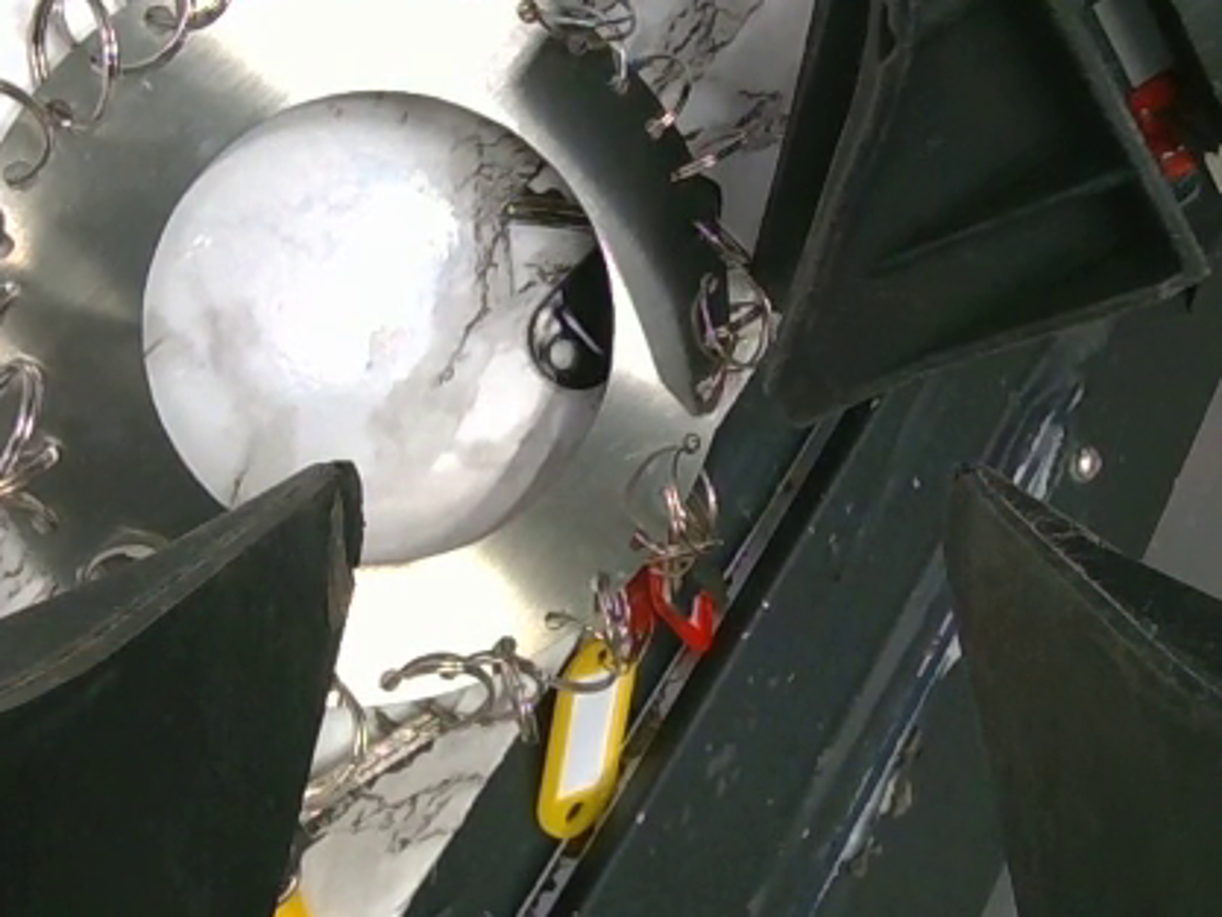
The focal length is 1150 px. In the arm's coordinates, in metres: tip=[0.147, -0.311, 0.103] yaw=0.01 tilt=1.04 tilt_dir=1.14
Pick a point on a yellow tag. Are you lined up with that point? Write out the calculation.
Yellow tag: pixel (587, 722)
Going straight down, the gripper lands at: (393, 452)
Error right in the picture: about 0.047 m
Error up in the picture: about -0.063 m
Picture right, in the arm's axes = (cos(yaw), sin(yaw)) = (cos(0.01), sin(0.01)) = (1.000, 0.010)
Picture up, in the arm's axes = (-sin(yaw), cos(yaw)) = (-0.010, 1.000)
Move = error right * picture right + error up * picture up = 0.047 * (1.000, 0.010) + (-0.063) * (-0.010, 1.000) = (0.048, -0.063) m
Target = tip + move = (0.147, -0.311) + (0.048, -0.063) = (0.195, -0.374) m
Distance to move = sqrt(0.048^2 + (-0.063)^2) = 0.079 m
Lined up (within 0.02 m)? 0.079 >= 0.02, so no
